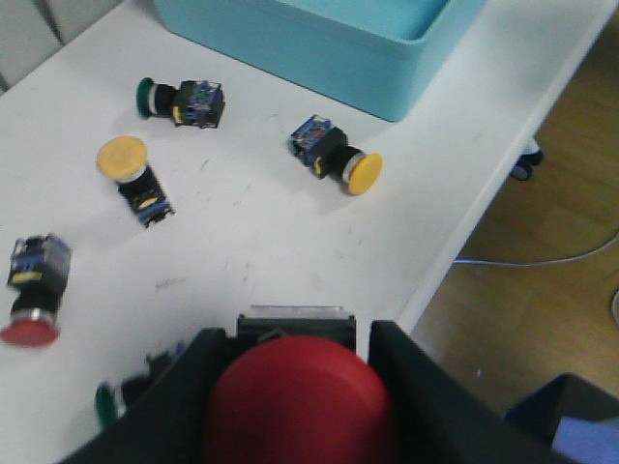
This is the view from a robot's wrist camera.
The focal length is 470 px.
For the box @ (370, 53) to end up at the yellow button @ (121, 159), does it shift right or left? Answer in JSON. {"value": "left"}
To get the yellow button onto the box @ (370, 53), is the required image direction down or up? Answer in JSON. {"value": "up"}
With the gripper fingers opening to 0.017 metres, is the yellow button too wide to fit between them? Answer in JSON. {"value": true}
